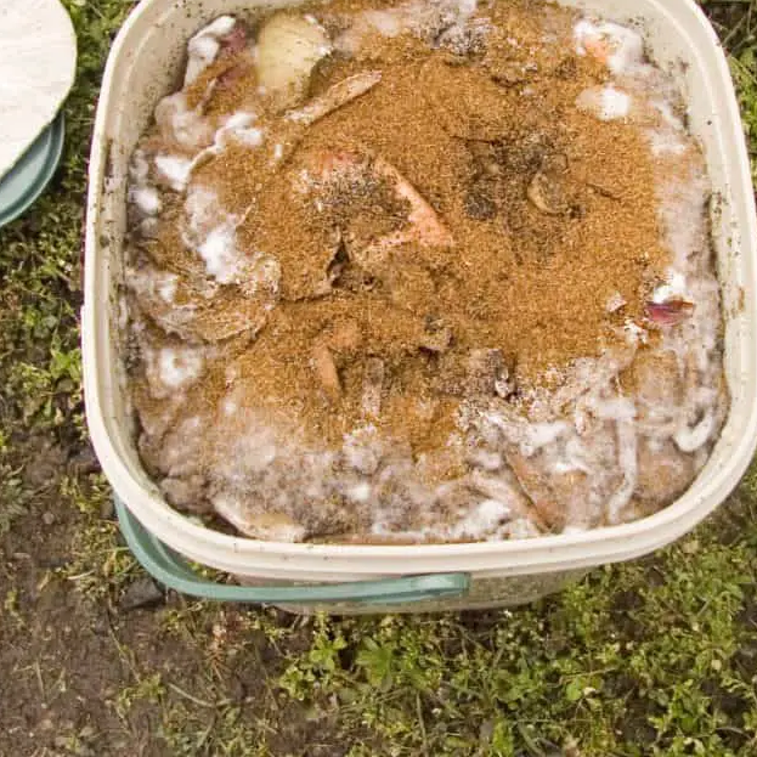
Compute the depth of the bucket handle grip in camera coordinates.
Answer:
622mm
